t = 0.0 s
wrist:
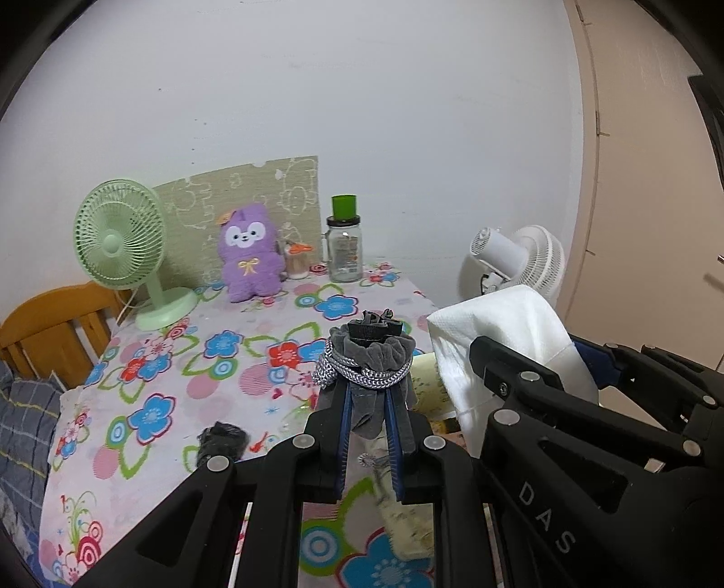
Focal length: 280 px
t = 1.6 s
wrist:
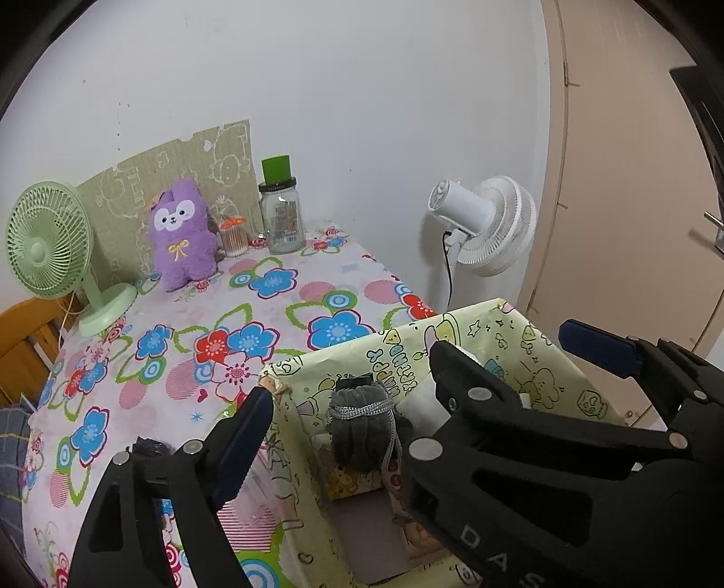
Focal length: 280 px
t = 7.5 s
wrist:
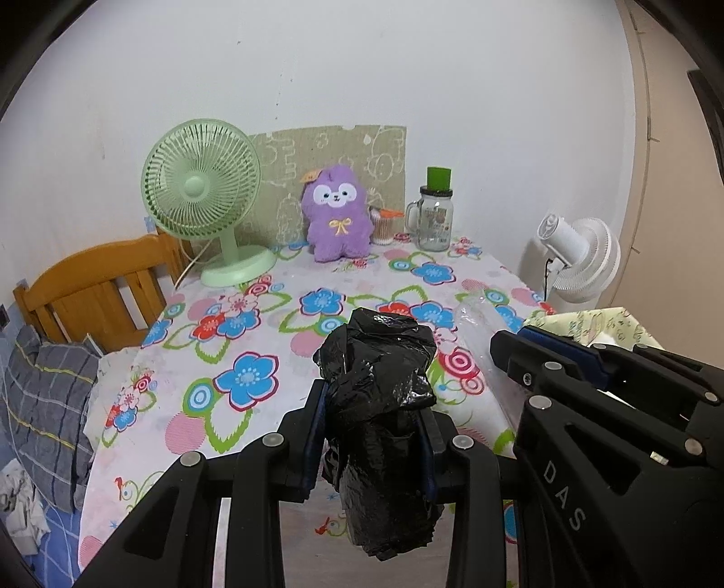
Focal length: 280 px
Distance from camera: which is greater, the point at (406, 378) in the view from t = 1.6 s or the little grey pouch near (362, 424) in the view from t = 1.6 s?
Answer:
the point at (406, 378) in the view from t = 1.6 s
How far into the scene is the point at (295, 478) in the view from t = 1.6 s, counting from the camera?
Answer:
12 centimeters
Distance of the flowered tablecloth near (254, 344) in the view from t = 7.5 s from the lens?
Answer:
36 centimeters
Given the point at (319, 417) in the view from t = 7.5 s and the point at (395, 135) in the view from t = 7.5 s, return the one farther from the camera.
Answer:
the point at (395, 135) in the view from t = 7.5 s
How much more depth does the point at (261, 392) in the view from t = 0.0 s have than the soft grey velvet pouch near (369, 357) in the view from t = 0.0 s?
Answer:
23 centimeters
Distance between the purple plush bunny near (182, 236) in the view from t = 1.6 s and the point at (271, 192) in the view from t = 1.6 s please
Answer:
19 centimeters
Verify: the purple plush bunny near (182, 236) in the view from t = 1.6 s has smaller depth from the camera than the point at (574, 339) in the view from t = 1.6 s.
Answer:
no
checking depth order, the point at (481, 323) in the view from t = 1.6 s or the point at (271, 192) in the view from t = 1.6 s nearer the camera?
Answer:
the point at (481, 323) in the view from t = 1.6 s
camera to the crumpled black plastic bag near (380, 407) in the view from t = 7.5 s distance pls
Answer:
8 centimeters
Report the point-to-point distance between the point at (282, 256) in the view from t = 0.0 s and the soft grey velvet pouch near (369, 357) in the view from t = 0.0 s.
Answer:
55 centimeters
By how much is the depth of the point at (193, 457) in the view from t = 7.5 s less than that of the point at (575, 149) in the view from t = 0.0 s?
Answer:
68 centimeters
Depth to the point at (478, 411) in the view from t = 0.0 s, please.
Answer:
13 centimeters
